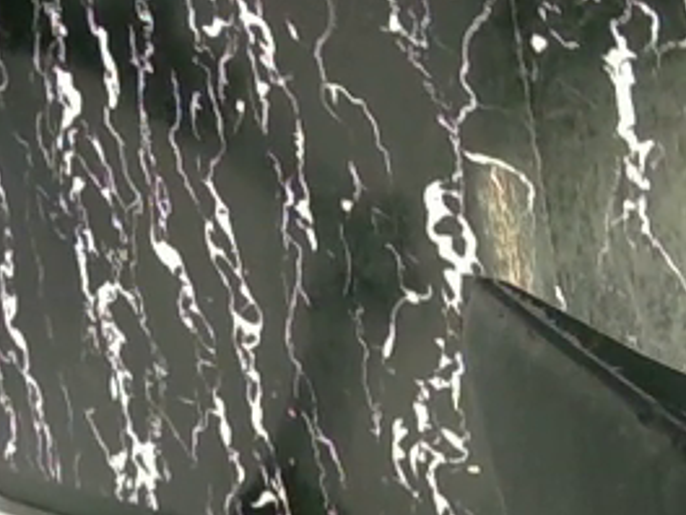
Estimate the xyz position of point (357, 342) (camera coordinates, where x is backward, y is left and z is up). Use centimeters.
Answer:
(-54.6, -0.6, -4.3)

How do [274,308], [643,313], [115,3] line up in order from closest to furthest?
[643,313] < [274,308] < [115,3]

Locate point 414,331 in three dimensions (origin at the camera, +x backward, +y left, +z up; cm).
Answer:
(-51.8, -3.3, -3.6)

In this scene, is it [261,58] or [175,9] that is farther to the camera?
[175,9]

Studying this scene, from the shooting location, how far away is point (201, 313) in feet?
2.061

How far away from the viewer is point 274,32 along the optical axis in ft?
1.770

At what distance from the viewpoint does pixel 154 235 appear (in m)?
0.644

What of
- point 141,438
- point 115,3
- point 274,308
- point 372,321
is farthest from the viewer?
point 141,438

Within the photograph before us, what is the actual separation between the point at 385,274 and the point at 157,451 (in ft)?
0.835

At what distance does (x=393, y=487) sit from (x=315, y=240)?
0.440ft

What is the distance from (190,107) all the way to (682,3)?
29.3cm

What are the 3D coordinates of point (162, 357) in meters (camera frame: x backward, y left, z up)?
(-0.665, 0.119, -0.065)

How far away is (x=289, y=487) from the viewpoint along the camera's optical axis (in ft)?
1.984

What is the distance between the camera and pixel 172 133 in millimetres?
612

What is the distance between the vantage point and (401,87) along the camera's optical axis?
492mm

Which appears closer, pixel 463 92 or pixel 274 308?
pixel 463 92

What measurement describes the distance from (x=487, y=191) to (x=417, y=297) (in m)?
0.070

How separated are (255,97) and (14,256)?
0.309 metres

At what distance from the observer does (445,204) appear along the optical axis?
490 millimetres

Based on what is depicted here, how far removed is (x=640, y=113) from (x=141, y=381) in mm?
394

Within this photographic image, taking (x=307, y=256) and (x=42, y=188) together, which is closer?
(x=307, y=256)

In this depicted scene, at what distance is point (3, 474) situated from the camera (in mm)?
864

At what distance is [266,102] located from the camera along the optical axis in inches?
21.85
